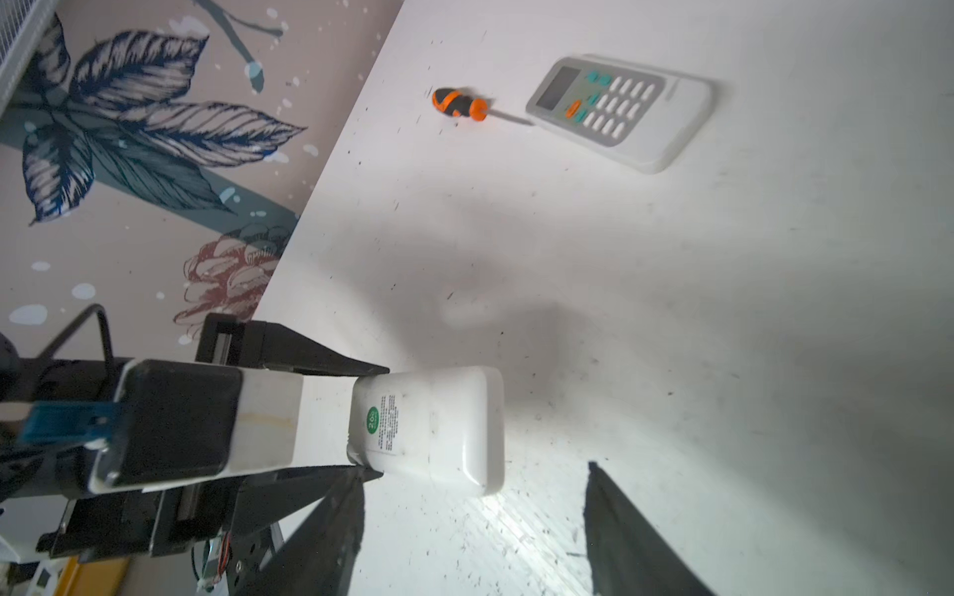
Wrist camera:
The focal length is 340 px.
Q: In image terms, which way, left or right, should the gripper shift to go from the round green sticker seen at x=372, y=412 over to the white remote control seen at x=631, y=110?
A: right
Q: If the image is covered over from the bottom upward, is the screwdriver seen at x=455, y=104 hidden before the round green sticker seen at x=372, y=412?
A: no
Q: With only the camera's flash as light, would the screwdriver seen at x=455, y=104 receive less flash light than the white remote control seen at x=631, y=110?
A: yes
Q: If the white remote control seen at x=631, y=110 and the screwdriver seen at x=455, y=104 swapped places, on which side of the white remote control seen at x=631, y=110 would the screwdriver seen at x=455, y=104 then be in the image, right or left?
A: right
